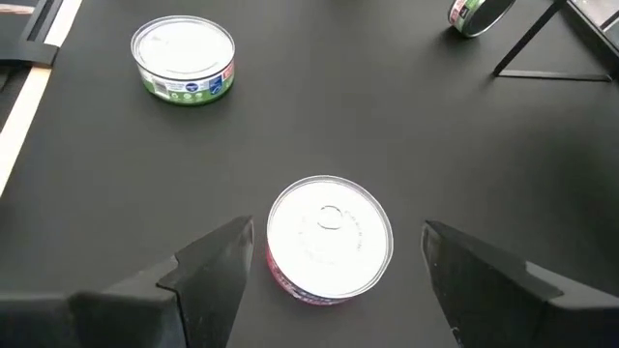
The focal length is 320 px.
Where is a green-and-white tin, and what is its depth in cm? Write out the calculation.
Pixel: (181, 44)
Endpoints: (135, 60), (232, 60)
Size in the image = 232 - 135 = 97 px
Actual size ~ 7.7 cm
Depth = focal length * actual size / size in the image = 320 * 7.7 / 97 = 25.4 cm
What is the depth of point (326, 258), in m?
0.20
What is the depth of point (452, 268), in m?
0.09
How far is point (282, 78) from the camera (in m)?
0.32
